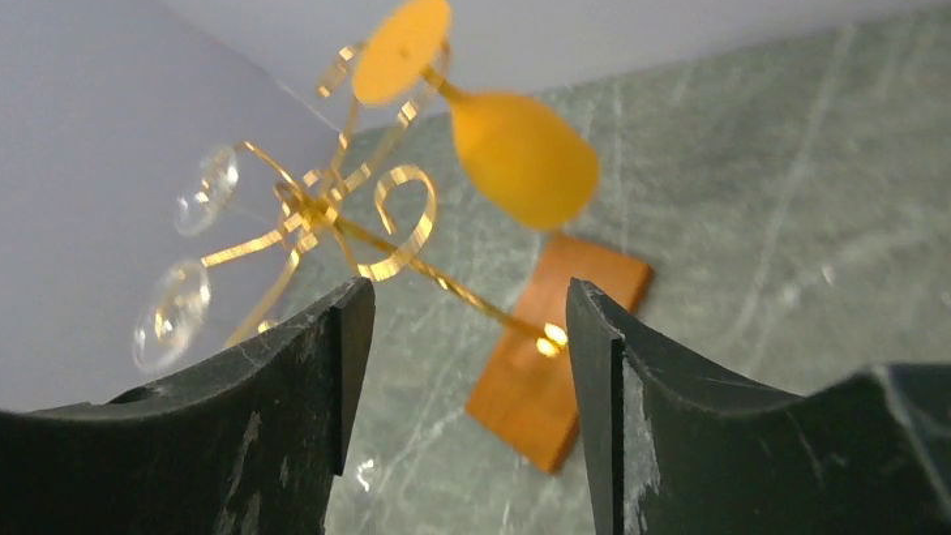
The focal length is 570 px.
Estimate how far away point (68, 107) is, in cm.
71.5
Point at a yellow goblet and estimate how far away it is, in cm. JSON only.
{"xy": [528, 162], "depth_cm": 36.8}
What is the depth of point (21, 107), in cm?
67.8
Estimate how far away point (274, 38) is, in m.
0.82
